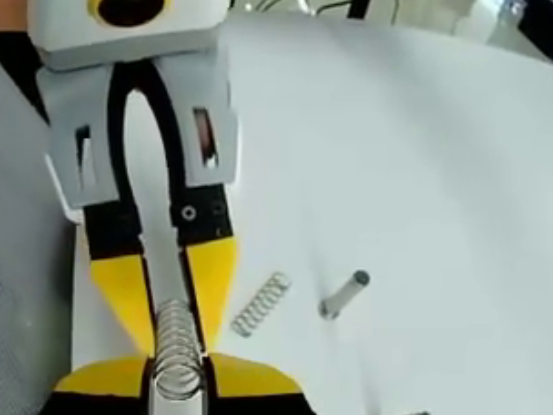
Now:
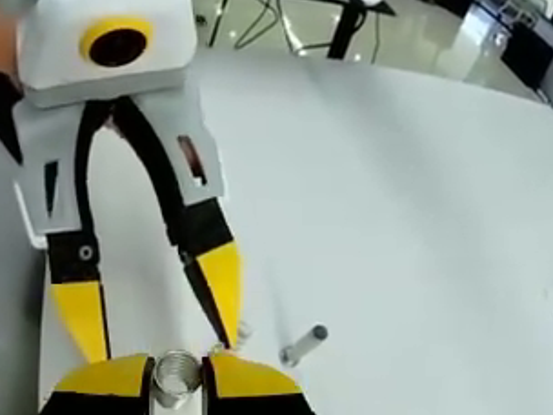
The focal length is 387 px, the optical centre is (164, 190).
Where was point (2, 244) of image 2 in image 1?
[31, 204]
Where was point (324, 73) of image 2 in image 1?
[348, 33]
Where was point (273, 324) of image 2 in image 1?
[311, 276]
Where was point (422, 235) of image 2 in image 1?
[454, 189]
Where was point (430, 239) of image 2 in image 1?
[461, 193]
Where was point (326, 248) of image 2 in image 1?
[360, 200]
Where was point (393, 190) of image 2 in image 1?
[422, 144]
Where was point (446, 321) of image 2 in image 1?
[481, 275]
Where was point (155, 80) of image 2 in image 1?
moved
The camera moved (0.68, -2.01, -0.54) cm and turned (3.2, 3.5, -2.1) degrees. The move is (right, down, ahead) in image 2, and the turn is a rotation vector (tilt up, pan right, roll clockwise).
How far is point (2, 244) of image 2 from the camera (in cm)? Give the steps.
Match in image 1: (31, 204)
Lens distortion: too large to triangulate
Depth by eye ~ 28.0 cm
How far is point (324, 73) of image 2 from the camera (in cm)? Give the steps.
Match in image 1: (348, 33)
Lens distortion: too large to triangulate
Depth by eye ~ 53.2 cm
